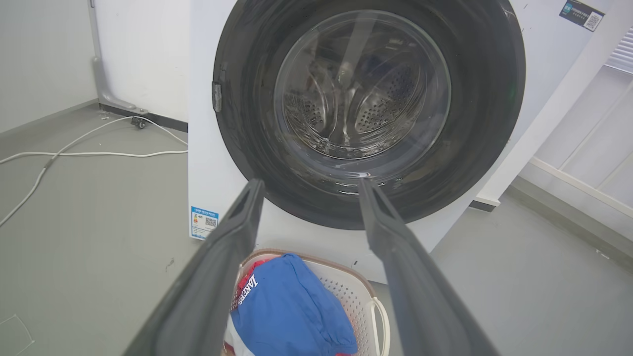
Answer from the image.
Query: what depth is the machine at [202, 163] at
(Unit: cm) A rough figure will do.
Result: 52 centimeters
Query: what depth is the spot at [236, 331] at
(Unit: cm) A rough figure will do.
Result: 43 centimeters
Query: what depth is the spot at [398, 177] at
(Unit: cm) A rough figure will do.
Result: 48 centimeters
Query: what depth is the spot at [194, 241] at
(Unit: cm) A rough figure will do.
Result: 67 centimeters
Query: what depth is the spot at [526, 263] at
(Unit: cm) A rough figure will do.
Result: 97 centimeters
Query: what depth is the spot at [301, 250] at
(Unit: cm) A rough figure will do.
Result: 64 centimeters
